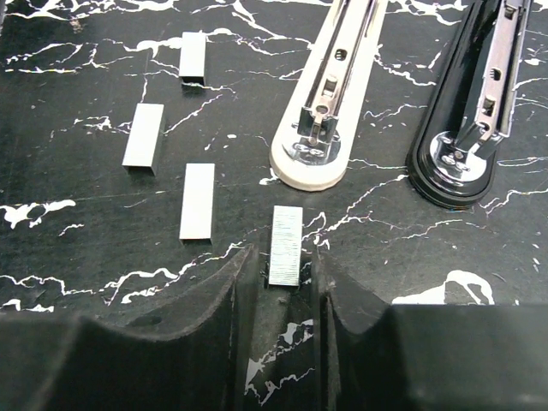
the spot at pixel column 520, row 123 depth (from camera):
195mm
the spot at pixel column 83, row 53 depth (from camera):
203mm
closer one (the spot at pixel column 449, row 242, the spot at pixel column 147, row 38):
the spot at pixel column 449, row 242
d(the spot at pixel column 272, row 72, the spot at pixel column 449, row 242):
127mm
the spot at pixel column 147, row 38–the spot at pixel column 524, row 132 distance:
214mm
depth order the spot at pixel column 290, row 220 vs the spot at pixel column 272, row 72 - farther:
the spot at pixel column 272, row 72
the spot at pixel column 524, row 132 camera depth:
193mm
